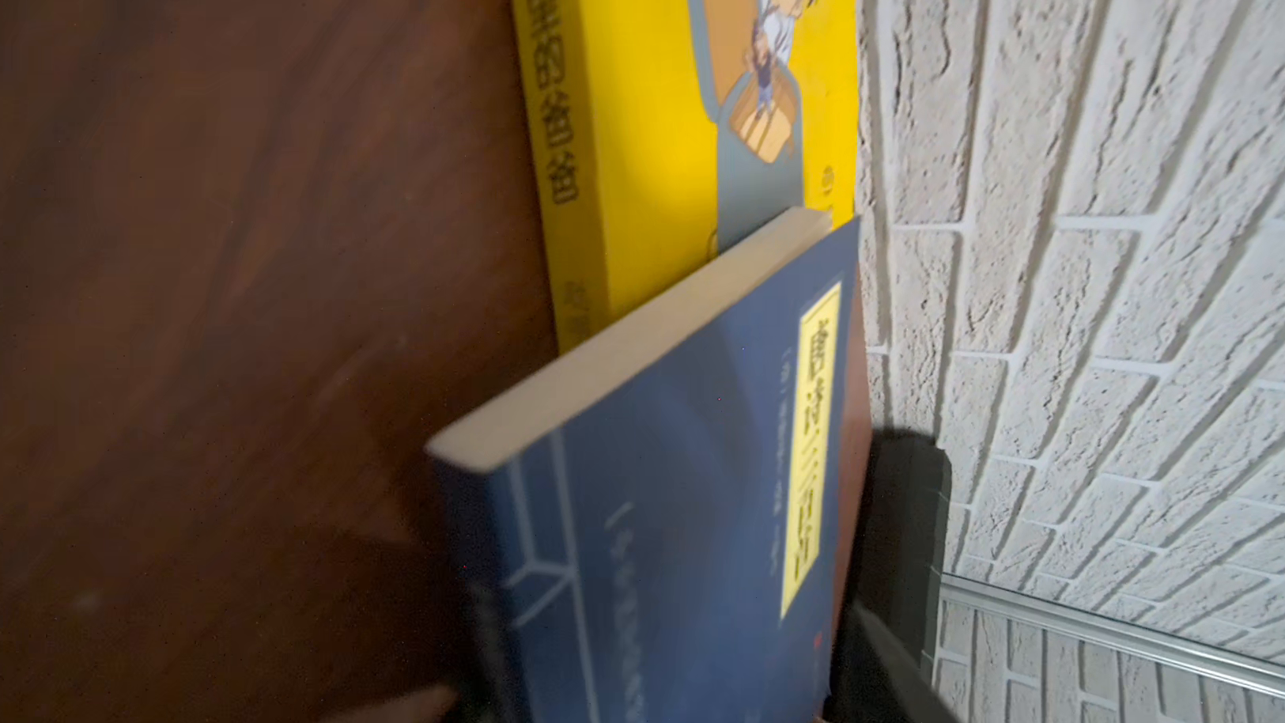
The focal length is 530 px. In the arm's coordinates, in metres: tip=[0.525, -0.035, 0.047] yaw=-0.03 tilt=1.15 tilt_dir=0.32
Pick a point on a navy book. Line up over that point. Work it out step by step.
Navy book: at (698, 402)
Spot straight below the gripper: (687, 624)
Gap right in the image ≈ -0.001 m
Gap up in the image ≈ 0.039 m
Image right, in the arm's axes = (cos(yaw), sin(yaw)) = (cos(-0.03), sin(-0.03)) = (1.000, -0.030)
Image up, in the arm's axes = (-sin(yaw), cos(yaw)) = (0.030, 1.000)
Move = gap right × image right + gap up × image up = -0.001 × (1.000, -0.030) + 0.039 × (0.030, 1.000) = (0.000, 0.039) m
Goal = tip + move = (0.525, -0.035) + (0.000, 0.039) = (0.525, 0.004) m
Distance to move = √(0.000² + 0.039²) = 0.039 m
Lined up before moving (within 0.02 m)? 0.039 ≥ 0.02, so no
